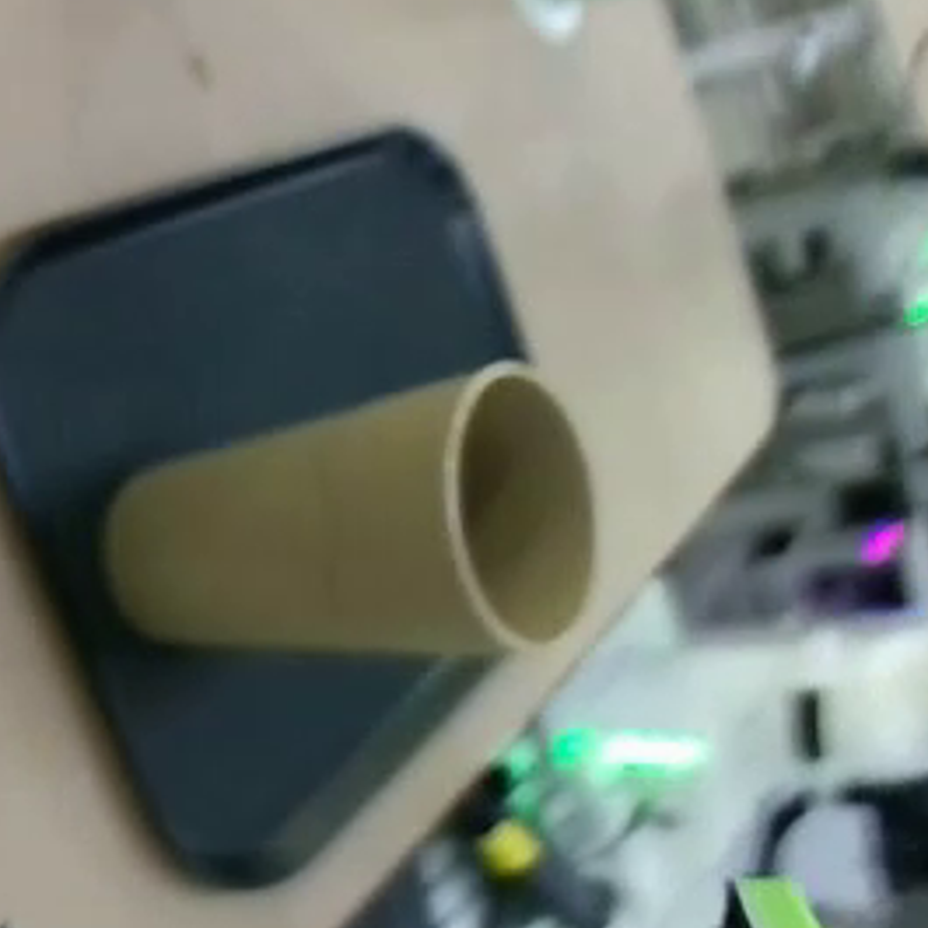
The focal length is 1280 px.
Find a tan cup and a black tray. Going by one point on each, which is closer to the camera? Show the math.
Tan cup: at (414, 520), depth ≈ 34.5 cm
Black tray: at (236, 306), depth ≈ 52.1 cm
Depths: 34.5 < 52.1
Closer: tan cup
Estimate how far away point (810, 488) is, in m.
2.76
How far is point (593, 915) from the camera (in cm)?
86.0
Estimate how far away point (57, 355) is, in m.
0.45
